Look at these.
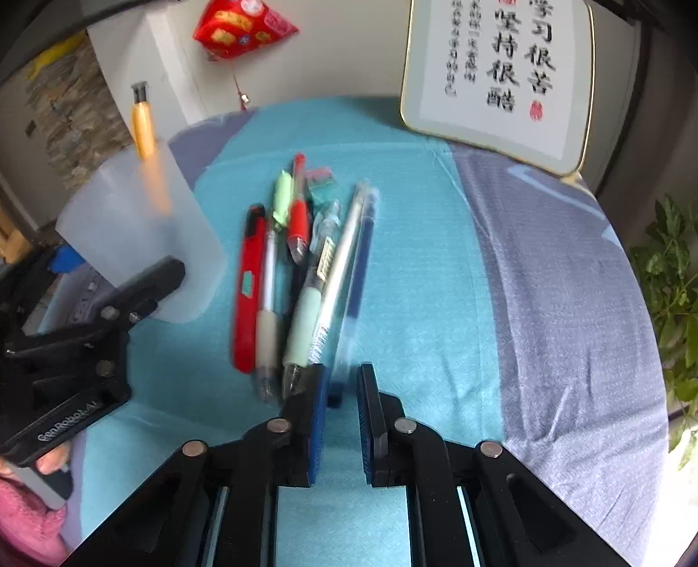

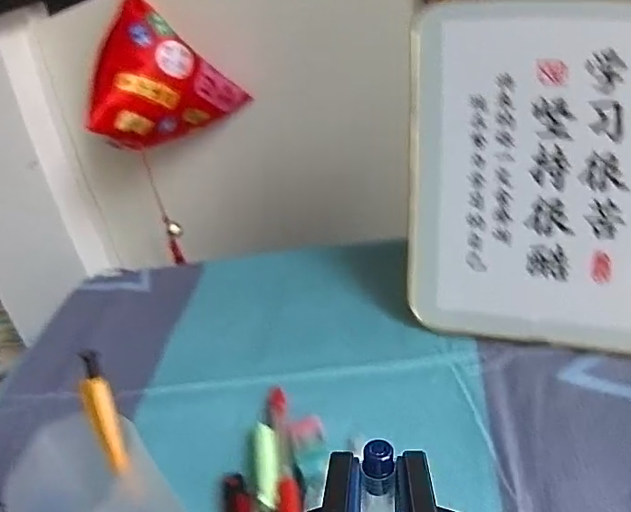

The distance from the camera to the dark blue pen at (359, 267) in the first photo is 158 mm.
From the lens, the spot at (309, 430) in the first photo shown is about 75 mm away.
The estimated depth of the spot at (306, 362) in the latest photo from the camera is 399 mm.
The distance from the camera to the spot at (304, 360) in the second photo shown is 402 mm.
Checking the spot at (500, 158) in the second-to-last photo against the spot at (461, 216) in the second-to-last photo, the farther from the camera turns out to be the spot at (500, 158) in the second-to-last photo.
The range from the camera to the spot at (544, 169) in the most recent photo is 342 mm.
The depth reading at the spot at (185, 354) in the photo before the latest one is 139 mm.
